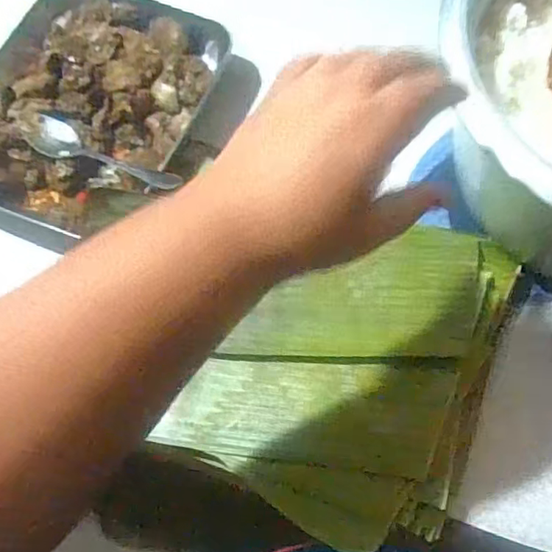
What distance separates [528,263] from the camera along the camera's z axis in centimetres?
47.9

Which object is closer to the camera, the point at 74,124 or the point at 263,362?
the point at 263,362

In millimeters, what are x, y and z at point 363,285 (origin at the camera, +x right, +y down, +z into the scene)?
(74, 14, 474)

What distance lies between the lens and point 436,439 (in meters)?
0.398

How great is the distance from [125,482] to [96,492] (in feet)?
0.049

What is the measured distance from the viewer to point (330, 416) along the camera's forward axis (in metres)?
0.421

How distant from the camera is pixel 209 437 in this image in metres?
0.424

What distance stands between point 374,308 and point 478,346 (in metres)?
0.089

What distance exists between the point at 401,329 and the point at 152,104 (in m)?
0.308

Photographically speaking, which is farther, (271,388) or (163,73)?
(163,73)

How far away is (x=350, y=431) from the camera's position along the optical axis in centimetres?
41.2

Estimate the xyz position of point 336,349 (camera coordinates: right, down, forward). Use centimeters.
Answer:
(5.1, 6.4, 46.0)

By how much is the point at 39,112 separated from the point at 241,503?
0.406 m

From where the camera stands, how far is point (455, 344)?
43.9 centimetres

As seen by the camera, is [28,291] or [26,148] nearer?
[28,291]

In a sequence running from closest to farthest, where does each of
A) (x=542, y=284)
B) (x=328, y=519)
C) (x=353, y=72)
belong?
1. (x=353, y=72)
2. (x=328, y=519)
3. (x=542, y=284)

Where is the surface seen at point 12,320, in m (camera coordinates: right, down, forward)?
(-0.112, 0.023, 0.258)

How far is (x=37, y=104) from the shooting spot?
598 mm

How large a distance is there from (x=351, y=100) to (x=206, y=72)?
1.148 feet

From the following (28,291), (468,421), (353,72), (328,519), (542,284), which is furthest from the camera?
(542,284)

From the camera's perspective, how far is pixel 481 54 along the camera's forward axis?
462 millimetres

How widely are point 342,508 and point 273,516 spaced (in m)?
0.050

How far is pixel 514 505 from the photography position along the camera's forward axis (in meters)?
0.404
